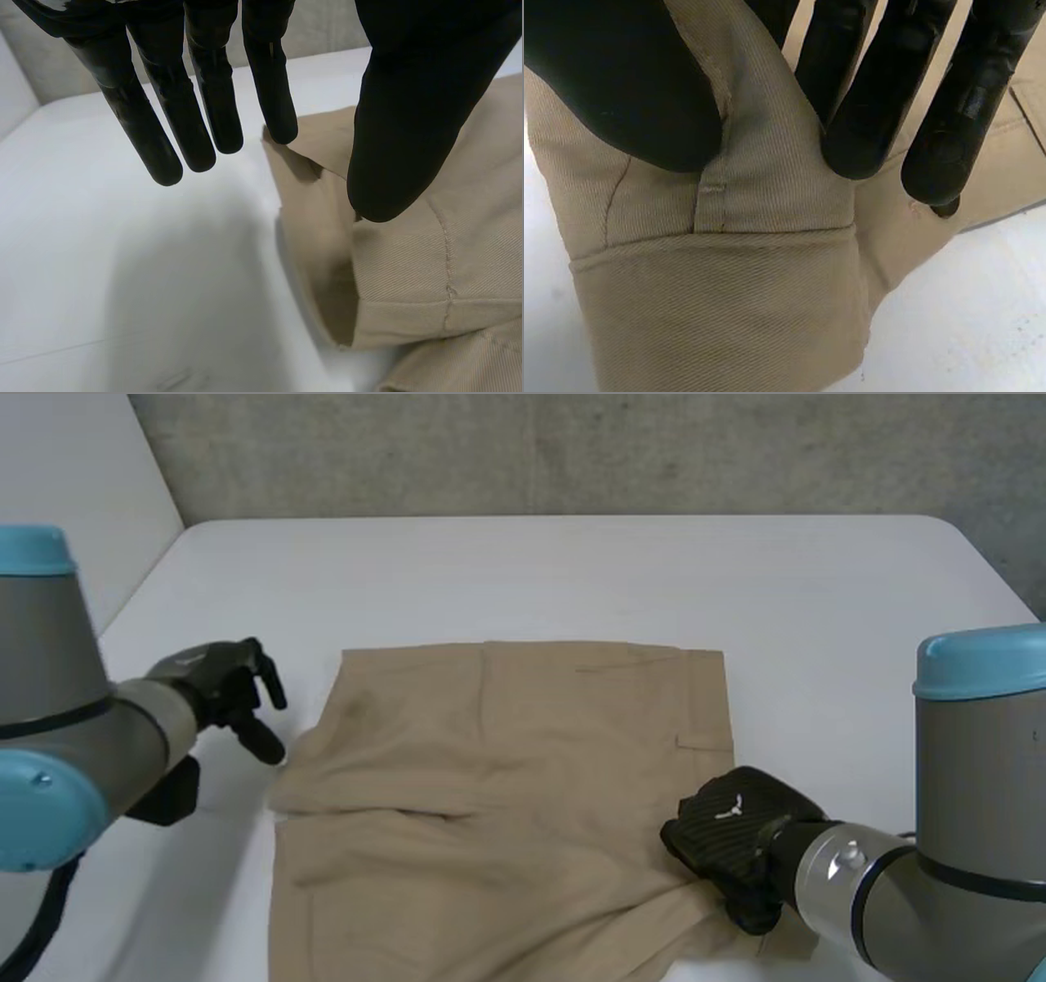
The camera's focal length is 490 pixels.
(1) What's the camera depth reading for the point at 748,262?
Solution: 4.5 inches
(2) Compared to the hem near 715,320, how much farther from the lens is the point at 551,305?
Solution: 1.0 inches
(3) For my depth test, please say which of the point at 758,187 and the point at 1010,318 is the farther object.
Solution: The point at 1010,318
(4) What distance separates the point at 551,305 from the hem near 715,320?
Solution: 2.2 inches
(5) What's the camera depth reading for the point at 559,113?
Solution: 4.6 inches
